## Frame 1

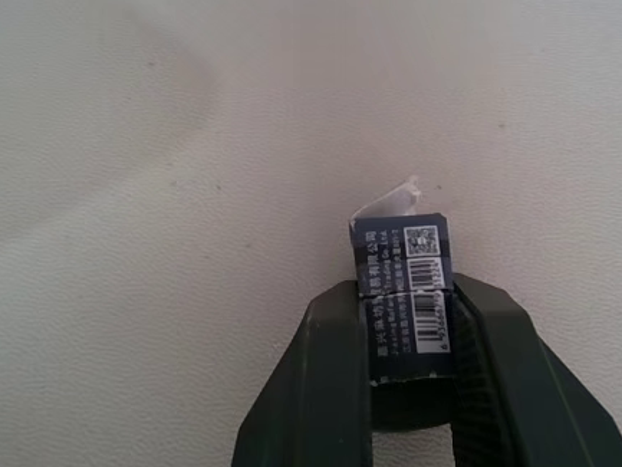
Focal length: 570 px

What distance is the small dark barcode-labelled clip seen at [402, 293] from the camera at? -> 8.8 cm
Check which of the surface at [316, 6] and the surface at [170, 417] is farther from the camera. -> The surface at [316, 6]
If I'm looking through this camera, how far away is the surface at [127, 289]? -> 10.6 cm
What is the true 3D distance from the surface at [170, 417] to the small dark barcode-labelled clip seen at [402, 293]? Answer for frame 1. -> 4.4 cm
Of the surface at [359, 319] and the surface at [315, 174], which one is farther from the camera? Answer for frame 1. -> The surface at [315, 174]
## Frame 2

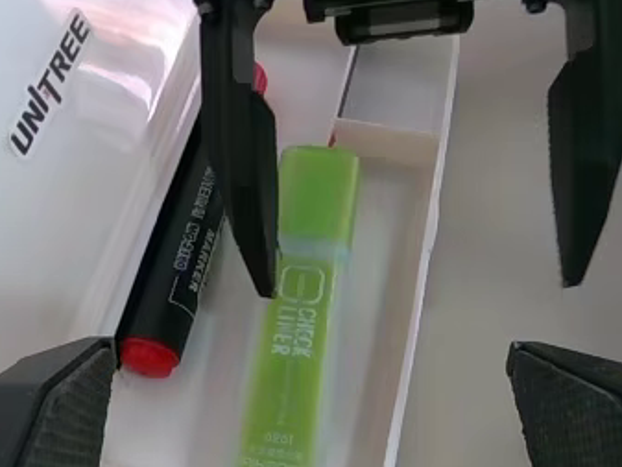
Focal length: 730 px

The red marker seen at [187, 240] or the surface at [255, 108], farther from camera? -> The red marker seen at [187, 240]
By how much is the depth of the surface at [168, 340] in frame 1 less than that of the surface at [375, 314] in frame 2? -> 12.2 cm
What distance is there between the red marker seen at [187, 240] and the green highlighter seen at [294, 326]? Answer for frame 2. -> 4.3 cm
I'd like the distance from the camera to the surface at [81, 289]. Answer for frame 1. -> 10.6 cm
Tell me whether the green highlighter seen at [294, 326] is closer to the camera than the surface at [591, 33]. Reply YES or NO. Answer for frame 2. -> NO
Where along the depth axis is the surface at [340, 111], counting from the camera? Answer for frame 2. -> 27.1 cm
